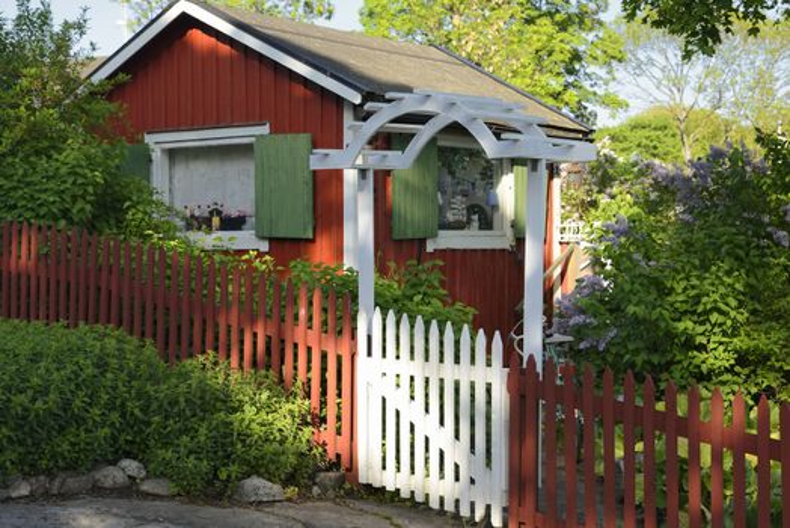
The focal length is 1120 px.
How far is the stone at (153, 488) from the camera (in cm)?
683.6
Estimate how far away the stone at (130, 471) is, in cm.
693.0
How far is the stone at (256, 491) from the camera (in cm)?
685.2
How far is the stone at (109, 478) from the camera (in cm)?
687.5
